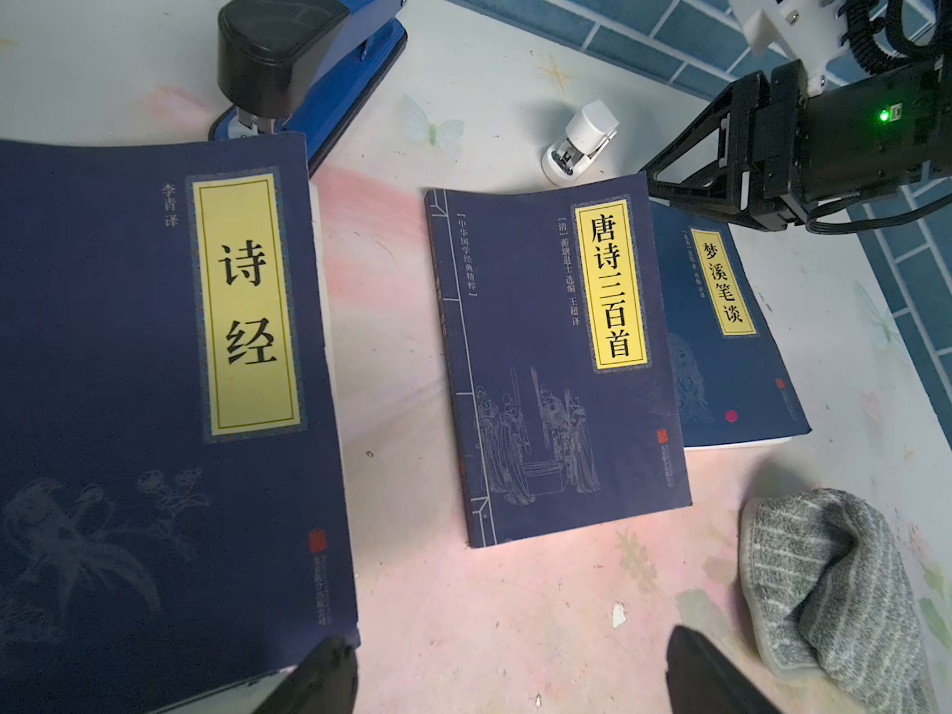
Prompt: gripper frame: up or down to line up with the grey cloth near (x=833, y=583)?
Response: Down.

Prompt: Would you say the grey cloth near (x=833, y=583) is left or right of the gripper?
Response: Right.

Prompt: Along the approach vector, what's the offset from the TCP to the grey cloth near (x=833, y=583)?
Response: Roughly 12.2 cm.

